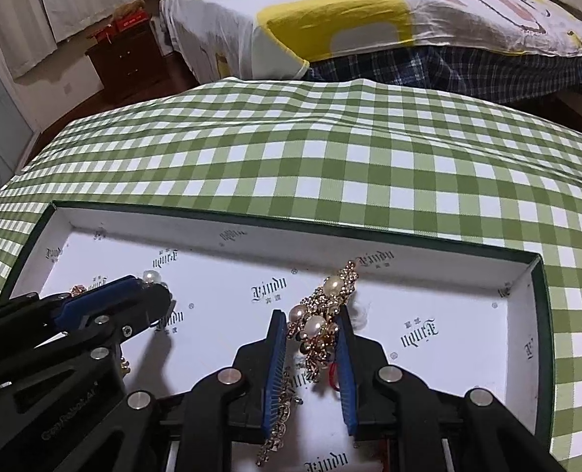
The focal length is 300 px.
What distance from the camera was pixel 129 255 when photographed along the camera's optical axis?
0.599ft

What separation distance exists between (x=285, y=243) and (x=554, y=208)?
0.590 ft

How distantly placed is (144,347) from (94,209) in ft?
0.340

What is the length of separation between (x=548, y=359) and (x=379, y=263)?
0.090 meters

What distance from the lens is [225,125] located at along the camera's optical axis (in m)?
0.241

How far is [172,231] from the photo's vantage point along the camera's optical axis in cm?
16.7

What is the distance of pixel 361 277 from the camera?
0.477 ft

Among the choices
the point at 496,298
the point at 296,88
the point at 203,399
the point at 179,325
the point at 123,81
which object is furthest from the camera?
the point at 123,81

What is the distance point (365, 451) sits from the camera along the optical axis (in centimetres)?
9.9

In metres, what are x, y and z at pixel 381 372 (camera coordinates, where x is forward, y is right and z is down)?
(0.074, 0.025, 0.038)

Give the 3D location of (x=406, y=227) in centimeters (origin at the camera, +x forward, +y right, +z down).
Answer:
(16.2, 6.6, -0.5)

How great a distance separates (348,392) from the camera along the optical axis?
7.1cm

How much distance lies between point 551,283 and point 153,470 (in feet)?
0.653

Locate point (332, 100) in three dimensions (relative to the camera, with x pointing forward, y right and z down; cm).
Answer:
(28.6, 4.2, -14.2)

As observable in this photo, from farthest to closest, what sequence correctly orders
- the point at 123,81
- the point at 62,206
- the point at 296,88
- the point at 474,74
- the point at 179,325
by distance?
1. the point at 123,81
2. the point at 474,74
3. the point at 296,88
4. the point at 62,206
5. the point at 179,325

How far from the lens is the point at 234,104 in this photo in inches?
11.44

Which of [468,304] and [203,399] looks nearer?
[203,399]

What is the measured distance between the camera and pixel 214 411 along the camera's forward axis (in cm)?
6.2

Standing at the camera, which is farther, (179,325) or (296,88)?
(296,88)

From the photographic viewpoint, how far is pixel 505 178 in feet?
0.520

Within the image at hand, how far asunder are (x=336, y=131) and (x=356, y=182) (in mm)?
46

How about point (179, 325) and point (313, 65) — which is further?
point (313, 65)

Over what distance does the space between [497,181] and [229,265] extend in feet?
0.579
